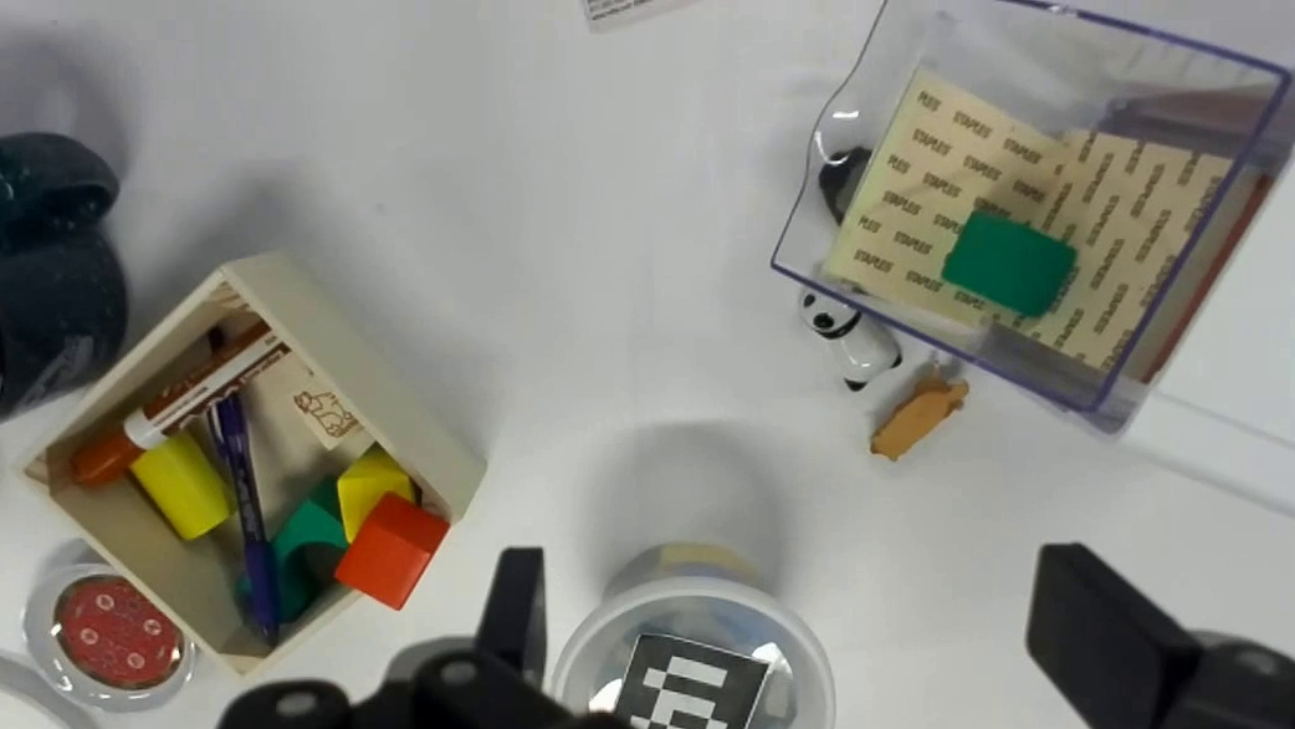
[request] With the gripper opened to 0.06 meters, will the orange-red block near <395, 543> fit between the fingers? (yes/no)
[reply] yes
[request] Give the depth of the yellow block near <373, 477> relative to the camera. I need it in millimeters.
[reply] 375 millimeters
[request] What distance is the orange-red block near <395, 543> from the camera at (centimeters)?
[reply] 35.2 centimeters
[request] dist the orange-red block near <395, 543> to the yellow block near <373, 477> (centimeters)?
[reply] 3.7 centimeters
